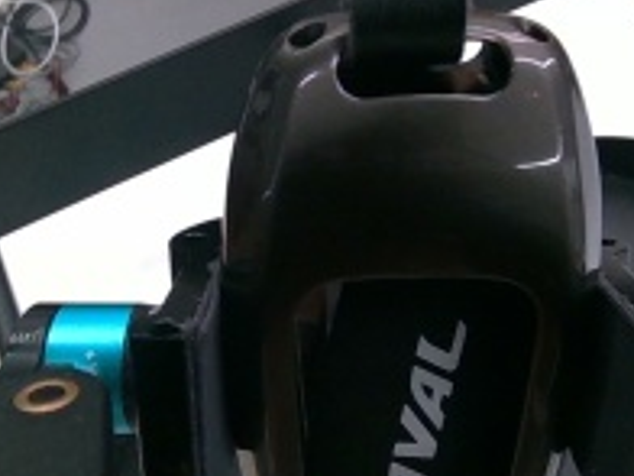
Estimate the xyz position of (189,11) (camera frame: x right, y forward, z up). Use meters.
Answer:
(-0.227, 1.257, 0.405)

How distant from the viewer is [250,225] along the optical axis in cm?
8.0

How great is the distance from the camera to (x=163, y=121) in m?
0.131

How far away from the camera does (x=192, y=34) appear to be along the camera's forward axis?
1.234m

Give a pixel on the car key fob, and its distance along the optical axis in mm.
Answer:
[412, 322], 79 mm

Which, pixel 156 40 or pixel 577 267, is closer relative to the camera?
pixel 577 267

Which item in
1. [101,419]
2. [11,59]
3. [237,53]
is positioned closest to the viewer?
[101,419]

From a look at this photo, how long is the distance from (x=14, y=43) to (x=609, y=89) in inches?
44.62

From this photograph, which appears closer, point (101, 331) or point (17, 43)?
point (101, 331)

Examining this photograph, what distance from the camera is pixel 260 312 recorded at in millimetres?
80

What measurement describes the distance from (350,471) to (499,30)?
0.178 ft

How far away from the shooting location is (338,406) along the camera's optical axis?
0.083 m

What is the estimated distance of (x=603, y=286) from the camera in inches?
3.12

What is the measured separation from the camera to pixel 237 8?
1.254 meters

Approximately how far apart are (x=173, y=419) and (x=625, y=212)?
0.286m

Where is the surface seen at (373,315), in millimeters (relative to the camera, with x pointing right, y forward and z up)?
(6, 80, -9)

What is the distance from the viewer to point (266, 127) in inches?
3.13

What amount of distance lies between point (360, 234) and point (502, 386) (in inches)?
0.97
